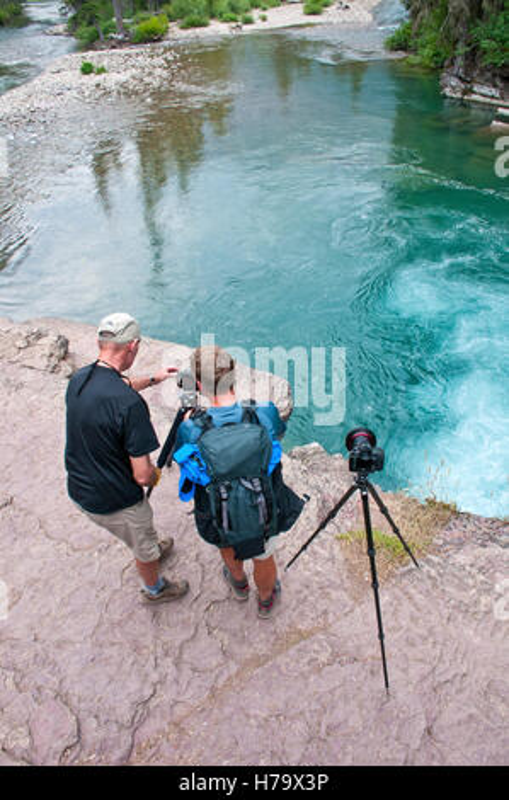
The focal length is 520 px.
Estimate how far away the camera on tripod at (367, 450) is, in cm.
292.8
